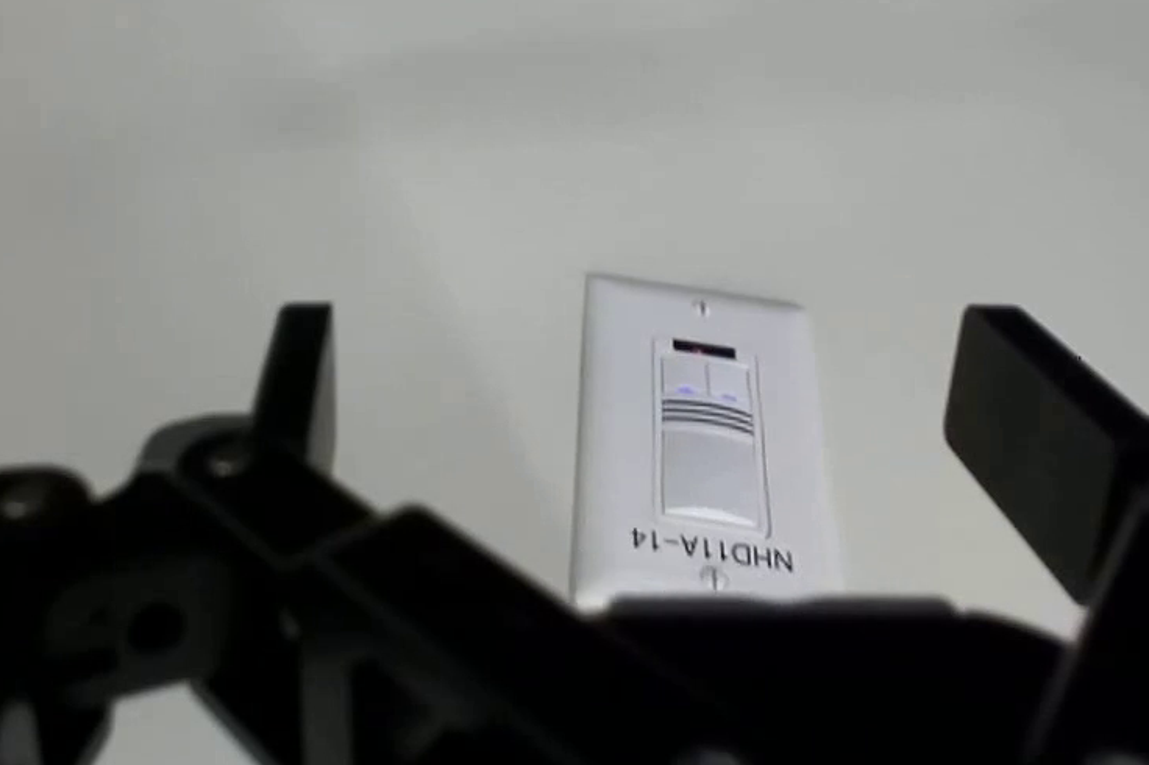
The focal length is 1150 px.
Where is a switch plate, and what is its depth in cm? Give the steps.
Position in the image: (703, 491)
Endpoints: (578, 443), (819, 430)
Size in the image = √((819 - 578)² + (443 - 430)²) = 241 px
True size ≈ 7.9 cm
Distance = focal length · true size / size in the image = 1150 · 7.9 / 241 = 37.7 cm
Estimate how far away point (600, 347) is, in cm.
38.4
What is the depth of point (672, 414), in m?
0.37
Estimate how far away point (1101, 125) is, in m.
0.47
